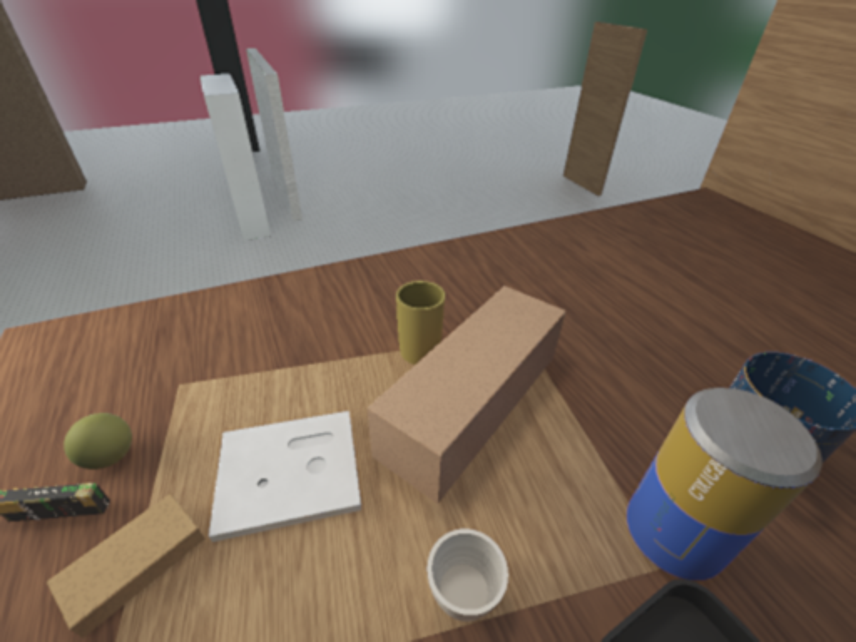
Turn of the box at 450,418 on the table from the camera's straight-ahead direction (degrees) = 37
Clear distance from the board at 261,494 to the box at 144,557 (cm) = 0.5
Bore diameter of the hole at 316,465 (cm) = 1.6
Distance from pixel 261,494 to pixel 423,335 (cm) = 19.0
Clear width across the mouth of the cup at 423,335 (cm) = 4.2
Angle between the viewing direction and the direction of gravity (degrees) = 51
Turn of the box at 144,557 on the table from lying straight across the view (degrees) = 50
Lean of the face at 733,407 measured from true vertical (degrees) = 90
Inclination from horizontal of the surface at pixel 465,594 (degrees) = 0
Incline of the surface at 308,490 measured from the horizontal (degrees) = 0
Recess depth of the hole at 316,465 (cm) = 0.3
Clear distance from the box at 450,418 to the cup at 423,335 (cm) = 2.5
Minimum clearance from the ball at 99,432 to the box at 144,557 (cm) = 6.0
